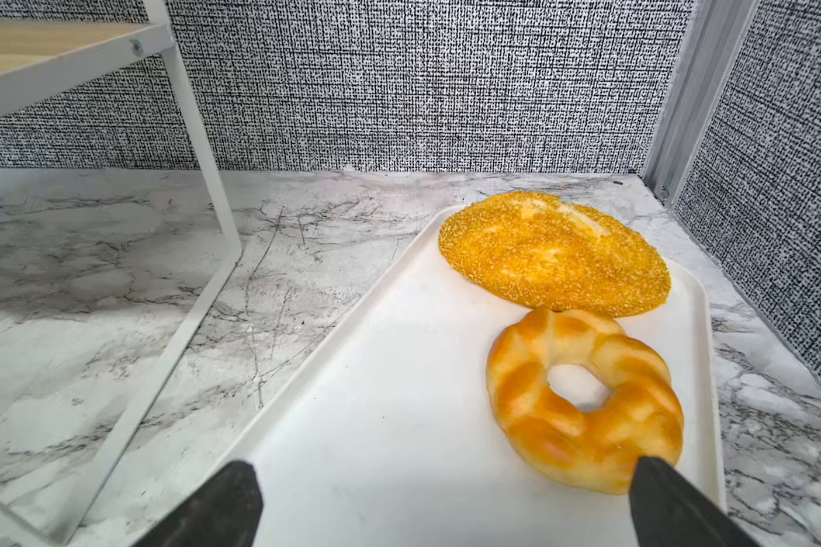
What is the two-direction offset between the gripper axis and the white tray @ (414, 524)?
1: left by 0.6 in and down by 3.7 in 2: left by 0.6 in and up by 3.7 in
1: left by 0.6 in and down by 3.7 in
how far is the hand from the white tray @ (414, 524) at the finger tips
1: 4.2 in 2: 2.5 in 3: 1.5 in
1: 4.2 in
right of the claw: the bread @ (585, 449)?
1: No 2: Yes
2: Yes
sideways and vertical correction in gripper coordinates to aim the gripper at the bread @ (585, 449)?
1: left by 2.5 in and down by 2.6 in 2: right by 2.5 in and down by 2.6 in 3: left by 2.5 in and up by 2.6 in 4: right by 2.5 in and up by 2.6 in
2: right by 2.5 in and down by 2.6 in
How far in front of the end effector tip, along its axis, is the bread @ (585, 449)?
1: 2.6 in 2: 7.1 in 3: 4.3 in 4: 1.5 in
1: 2.6 in
